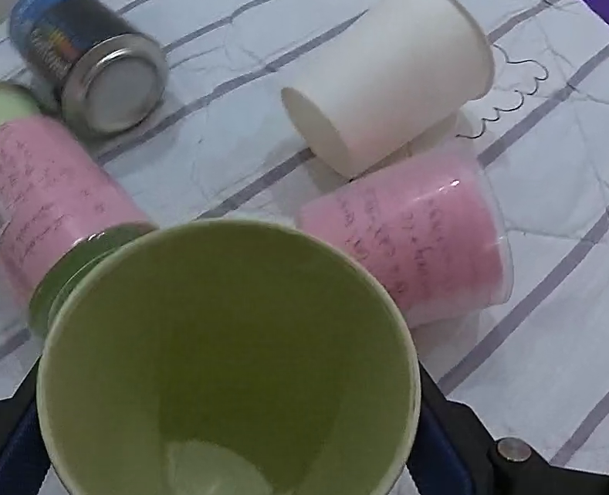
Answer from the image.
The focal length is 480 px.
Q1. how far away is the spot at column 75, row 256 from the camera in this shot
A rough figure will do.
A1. 0.15 meters

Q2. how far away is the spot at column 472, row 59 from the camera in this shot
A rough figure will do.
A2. 0.19 meters

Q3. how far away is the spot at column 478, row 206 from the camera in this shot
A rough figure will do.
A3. 0.15 meters

